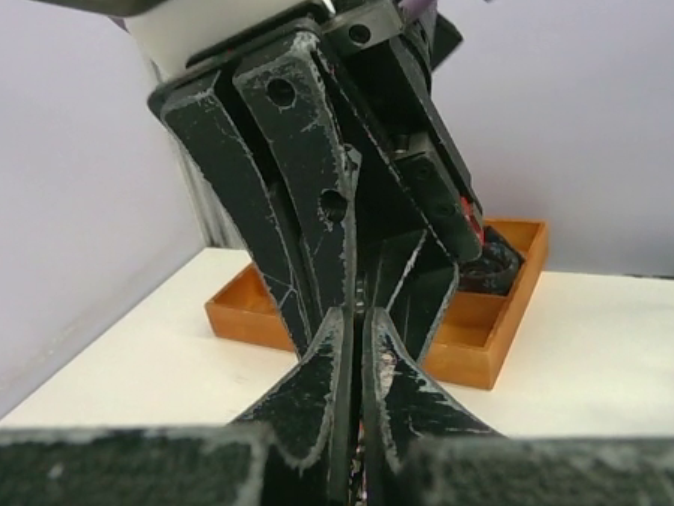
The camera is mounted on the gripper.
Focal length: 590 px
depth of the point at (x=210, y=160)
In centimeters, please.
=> roughly 16.6 cm
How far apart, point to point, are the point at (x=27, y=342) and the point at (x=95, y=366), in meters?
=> roughly 0.085 m
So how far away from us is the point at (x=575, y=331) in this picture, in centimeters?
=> roughly 60.6 cm
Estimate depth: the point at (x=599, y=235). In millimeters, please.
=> roughly 730 mm
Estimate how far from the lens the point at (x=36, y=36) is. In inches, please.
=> roughly 27.9 in
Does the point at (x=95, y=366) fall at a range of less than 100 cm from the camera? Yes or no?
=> yes
